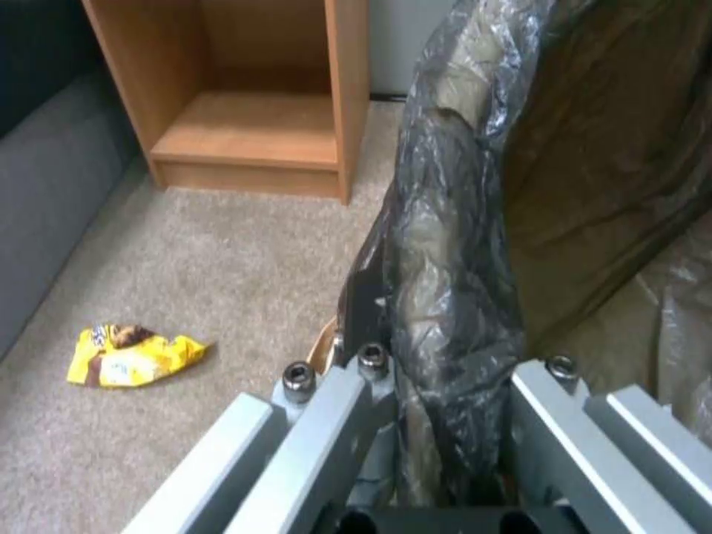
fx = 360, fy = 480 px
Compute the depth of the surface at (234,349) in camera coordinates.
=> 51.6 cm.
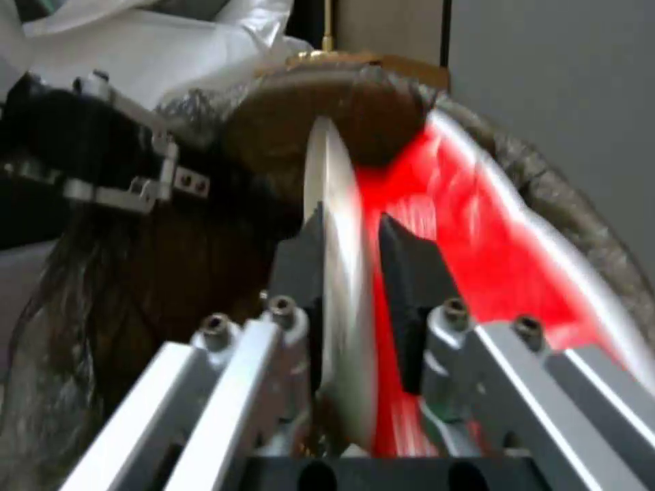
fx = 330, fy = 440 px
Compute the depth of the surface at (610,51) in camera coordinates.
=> 59.9 cm.
